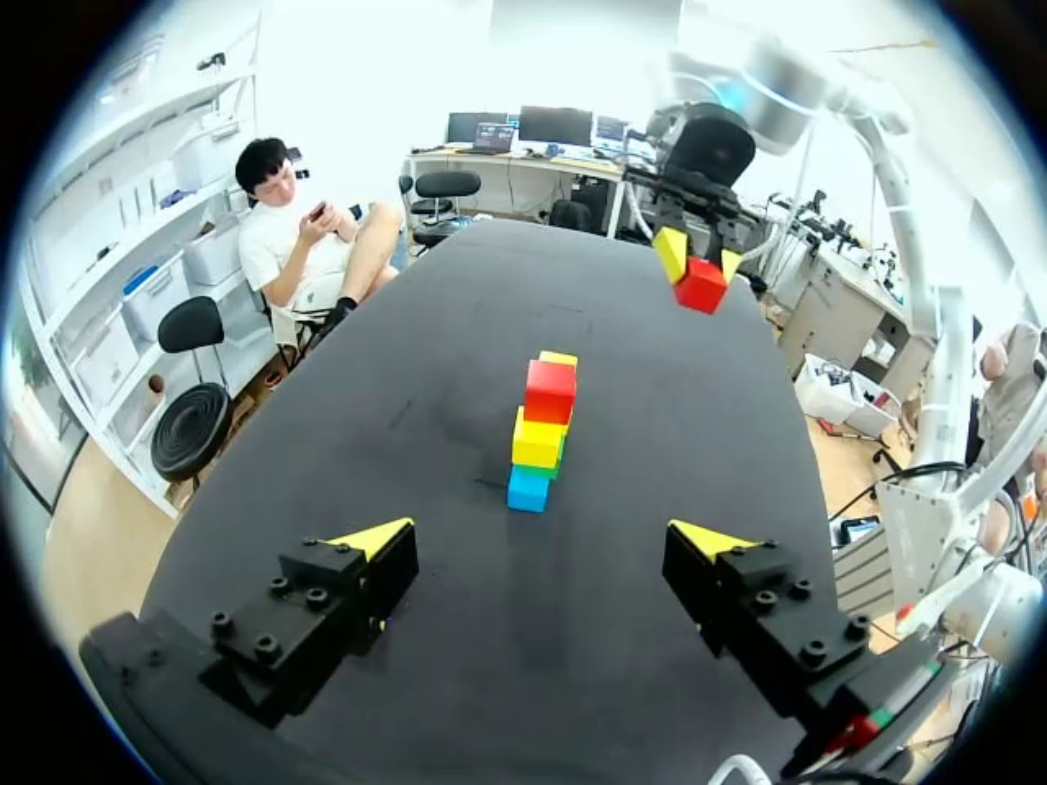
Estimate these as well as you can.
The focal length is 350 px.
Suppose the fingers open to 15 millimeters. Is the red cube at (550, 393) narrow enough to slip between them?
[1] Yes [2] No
[2]
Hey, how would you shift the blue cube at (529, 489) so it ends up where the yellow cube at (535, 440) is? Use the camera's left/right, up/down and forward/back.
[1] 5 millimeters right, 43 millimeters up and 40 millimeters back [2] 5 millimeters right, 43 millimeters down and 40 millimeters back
[1]
